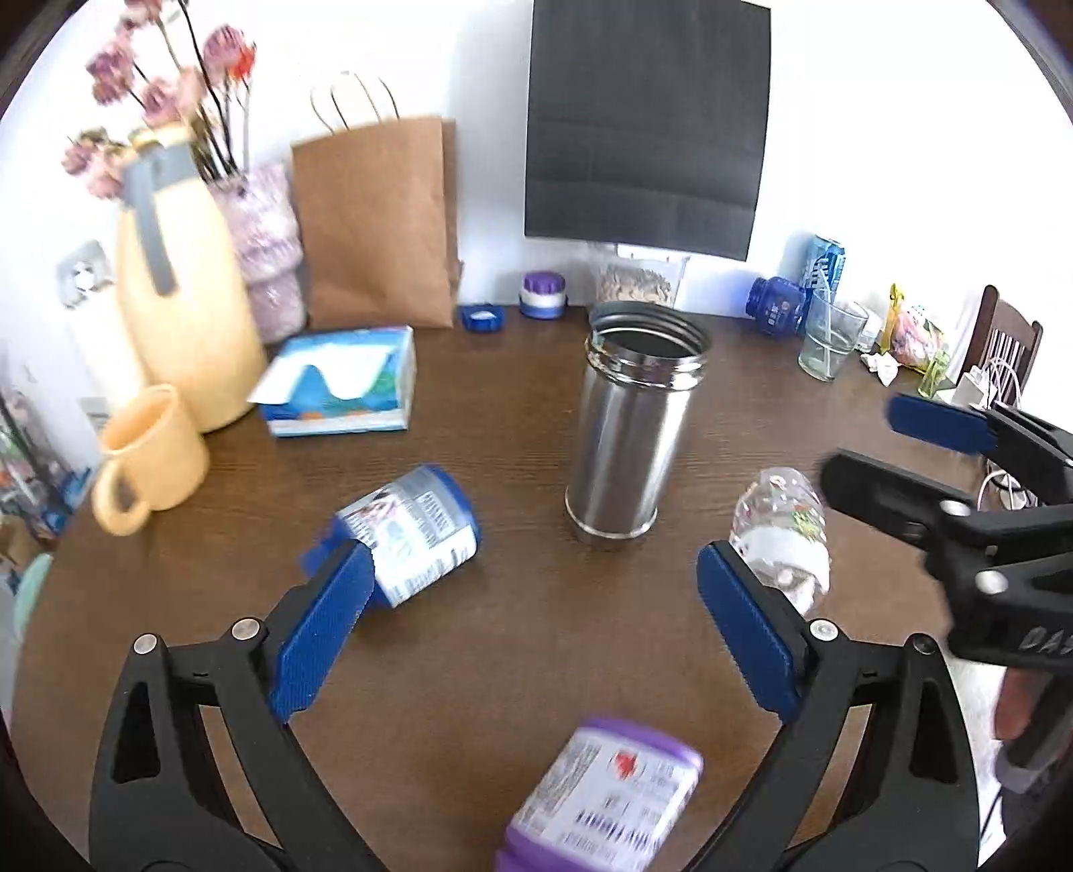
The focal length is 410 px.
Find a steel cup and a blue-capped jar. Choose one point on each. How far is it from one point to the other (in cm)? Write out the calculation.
Steel cup: pixel (631, 430), depth ≈ 20.6 cm
Blue-capped jar: pixel (410, 530), depth ≈ 20.6 cm
Offset in the image plane ≈ 12.6 cm
Depth offset = 20.6 − 20.6 = 0.0 cm
Total distance = √(offset in the image plane² + depth offset²) = √(12.6² + 0.0²) = 12.6 cm
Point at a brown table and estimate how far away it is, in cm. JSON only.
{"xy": [537, 644], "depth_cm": 21.6}
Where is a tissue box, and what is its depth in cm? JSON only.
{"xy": [343, 383], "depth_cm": 28.5}
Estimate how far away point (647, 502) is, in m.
0.238
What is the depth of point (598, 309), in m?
0.207
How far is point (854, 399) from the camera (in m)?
0.427
